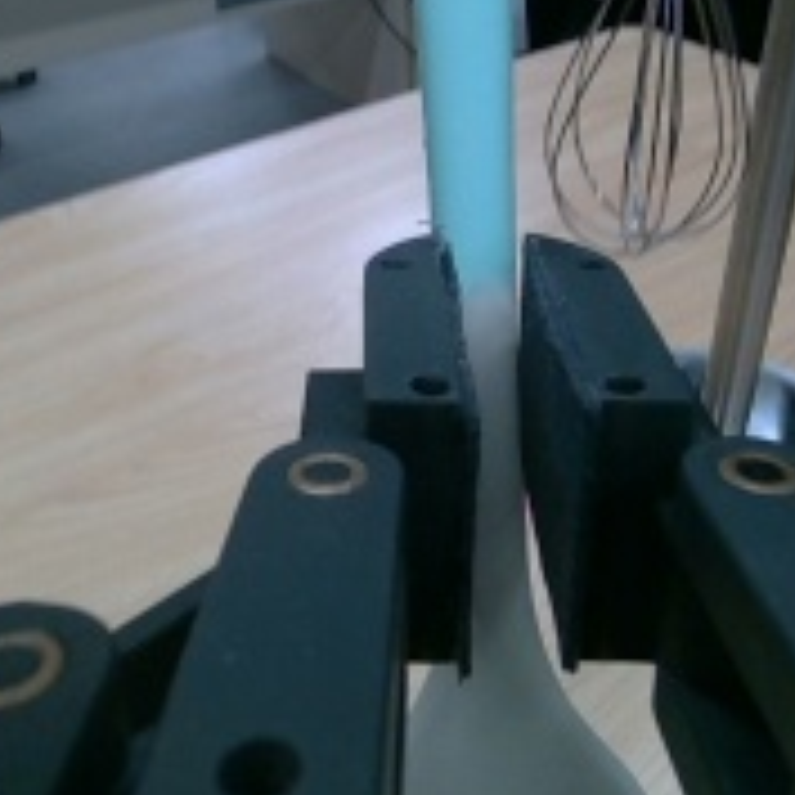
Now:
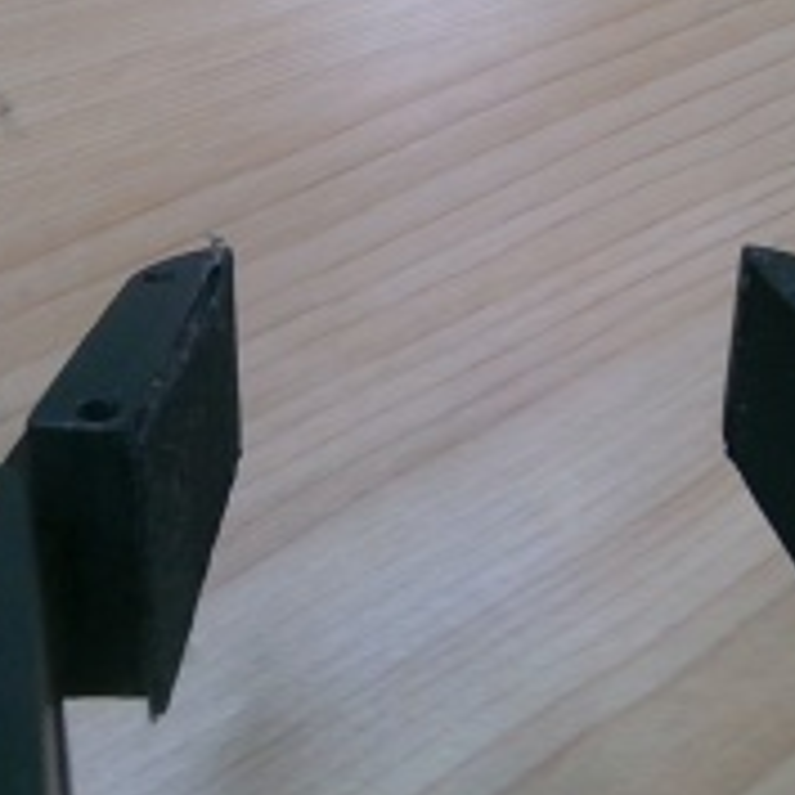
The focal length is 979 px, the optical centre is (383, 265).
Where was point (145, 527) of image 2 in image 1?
on the gripper
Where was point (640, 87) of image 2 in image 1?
hidden
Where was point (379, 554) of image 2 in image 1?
out of view
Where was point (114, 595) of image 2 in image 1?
on the gripper
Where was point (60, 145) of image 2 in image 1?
out of view
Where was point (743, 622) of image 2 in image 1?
out of view
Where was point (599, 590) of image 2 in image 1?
out of view
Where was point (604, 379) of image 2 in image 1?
out of view
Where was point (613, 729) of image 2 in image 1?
out of view
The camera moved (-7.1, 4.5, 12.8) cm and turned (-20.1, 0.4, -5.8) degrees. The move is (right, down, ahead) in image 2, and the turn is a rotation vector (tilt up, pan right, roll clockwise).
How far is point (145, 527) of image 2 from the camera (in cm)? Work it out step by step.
In image 1: it moves with the camera, so can't triangulate
Depth by eye ≈ 7.2 cm
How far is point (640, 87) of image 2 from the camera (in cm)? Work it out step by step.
In image 1: hidden, so can't triangulate
Depth by eye ≈ 22.5 cm
